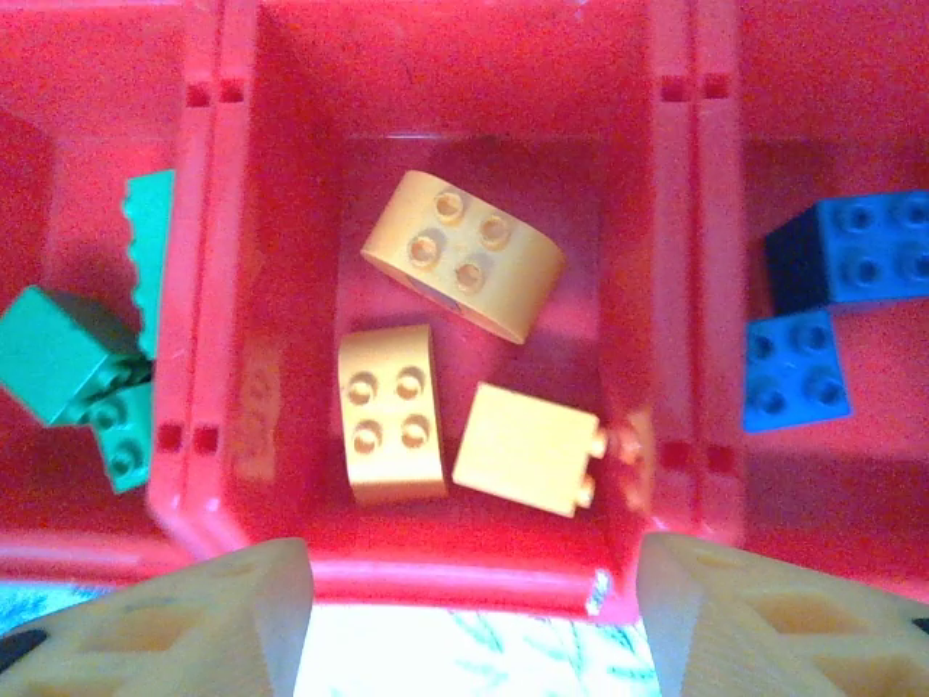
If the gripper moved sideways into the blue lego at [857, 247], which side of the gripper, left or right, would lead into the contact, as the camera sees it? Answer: right
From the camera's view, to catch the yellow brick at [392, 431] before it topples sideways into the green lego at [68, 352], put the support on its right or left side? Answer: left
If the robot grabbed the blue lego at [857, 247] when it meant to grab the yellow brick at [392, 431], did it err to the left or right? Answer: right
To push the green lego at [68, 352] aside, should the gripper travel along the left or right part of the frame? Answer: left
